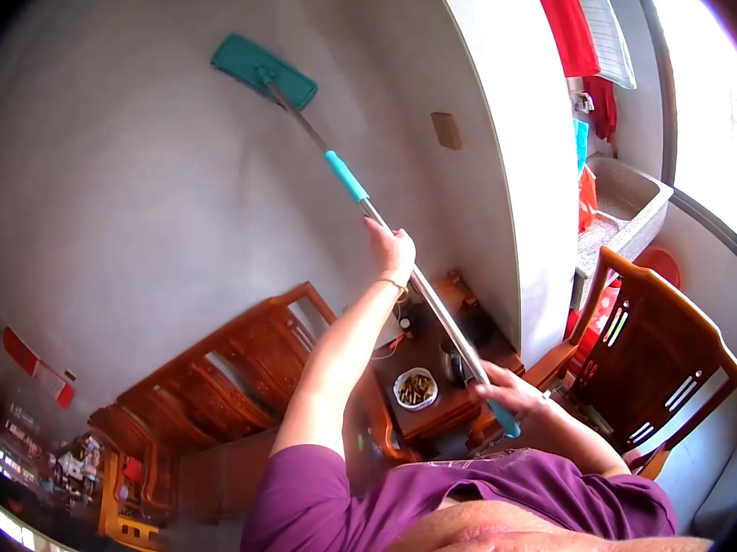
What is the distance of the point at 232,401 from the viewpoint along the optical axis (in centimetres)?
115.5

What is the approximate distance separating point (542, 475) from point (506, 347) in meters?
0.873

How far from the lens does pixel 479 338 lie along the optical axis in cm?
109.4

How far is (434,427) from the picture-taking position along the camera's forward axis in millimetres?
947

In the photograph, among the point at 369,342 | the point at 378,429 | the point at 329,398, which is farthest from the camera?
the point at 378,429

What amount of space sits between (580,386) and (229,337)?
132.3cm

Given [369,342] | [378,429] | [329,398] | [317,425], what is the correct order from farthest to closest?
[378,429] → [369,342] → [329,398] → [317,425]

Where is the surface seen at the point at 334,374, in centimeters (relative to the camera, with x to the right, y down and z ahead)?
(-4.3, 12.7, 35.0)

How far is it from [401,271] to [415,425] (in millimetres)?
792

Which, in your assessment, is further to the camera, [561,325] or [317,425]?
[561,325]

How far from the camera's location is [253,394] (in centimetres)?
118.0

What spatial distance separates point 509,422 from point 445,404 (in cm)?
57.8

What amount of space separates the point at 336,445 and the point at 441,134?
2.159 feet

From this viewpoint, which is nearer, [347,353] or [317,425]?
[317,425]

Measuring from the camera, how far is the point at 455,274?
1.198 m

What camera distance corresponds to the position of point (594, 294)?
2.031 ft

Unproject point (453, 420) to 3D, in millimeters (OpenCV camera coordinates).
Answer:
(319, 534, 931)

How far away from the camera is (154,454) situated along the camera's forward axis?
3.590ft

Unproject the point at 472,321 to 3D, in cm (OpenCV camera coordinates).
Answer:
(43.2, 18.7, 111.7)

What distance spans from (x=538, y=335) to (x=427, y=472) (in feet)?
2.688

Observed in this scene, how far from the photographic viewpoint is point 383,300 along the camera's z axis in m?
0.411

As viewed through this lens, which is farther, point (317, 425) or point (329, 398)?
point (329, 398)

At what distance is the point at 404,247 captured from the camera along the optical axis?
0.453 m
